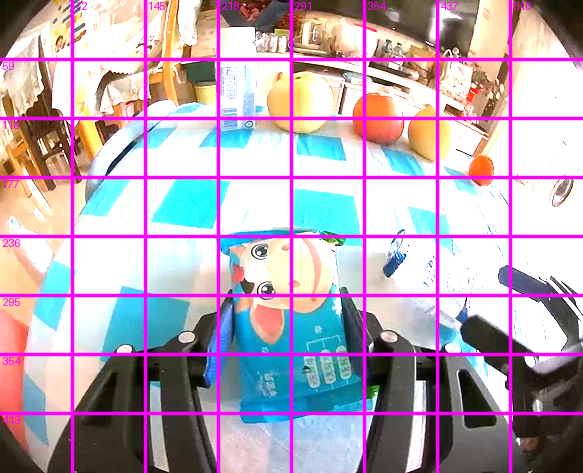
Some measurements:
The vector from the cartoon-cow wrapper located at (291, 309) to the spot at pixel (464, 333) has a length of 9.7 cm.
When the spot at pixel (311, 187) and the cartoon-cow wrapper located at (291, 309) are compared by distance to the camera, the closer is the cartoon-cow wrapper located at (291, 309).
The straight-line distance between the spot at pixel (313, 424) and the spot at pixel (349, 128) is 32.9 cm.
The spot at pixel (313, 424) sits 8.6 cm from the camera.
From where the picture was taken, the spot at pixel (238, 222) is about 16.1 cm away.
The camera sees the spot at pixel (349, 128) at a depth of 28.3 cm.
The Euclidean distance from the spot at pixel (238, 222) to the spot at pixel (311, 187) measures 7.4 cm.
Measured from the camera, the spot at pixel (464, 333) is 8.4 cm away.
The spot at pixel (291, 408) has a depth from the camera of 8.1 cm.
